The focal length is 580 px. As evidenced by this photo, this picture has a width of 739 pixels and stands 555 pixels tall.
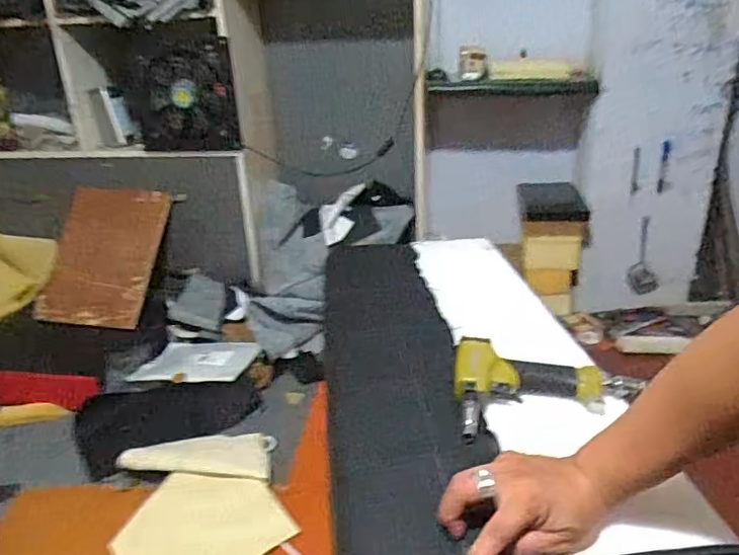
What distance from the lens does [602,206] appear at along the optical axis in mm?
1625

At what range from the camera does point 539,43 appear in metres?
1.824

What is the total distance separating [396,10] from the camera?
1.742 m

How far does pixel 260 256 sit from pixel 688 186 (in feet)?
4.085

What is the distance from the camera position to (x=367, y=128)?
6.319 feet

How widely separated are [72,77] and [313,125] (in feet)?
2.411

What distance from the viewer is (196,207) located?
1.782 metres

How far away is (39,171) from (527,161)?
1.575m

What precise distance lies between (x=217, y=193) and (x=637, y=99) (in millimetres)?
1235

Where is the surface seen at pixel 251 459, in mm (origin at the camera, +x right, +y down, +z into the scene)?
(-236, 364, 1167)

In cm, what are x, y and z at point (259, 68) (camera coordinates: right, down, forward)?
(-32.8, -62.4, 173.8)

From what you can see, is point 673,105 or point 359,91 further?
point 359,91

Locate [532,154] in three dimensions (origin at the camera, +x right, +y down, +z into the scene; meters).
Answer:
(0.543, -0.408, 1.931)

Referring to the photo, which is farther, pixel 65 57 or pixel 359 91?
pixel 359 91

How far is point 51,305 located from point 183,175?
516 millimetres

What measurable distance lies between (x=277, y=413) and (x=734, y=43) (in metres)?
1.553

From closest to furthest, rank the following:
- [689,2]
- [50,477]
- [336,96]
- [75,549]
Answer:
1. [75,549]
2. [50,477]
3. [689,2]
4. [336,96]

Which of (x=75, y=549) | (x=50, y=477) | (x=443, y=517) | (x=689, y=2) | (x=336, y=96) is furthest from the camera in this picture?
(x=336, y=96)

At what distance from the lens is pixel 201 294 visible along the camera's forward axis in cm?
168.2

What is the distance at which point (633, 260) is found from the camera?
66.17 inches

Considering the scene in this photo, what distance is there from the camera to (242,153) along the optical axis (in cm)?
172.9

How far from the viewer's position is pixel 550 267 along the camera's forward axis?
5.499 feet
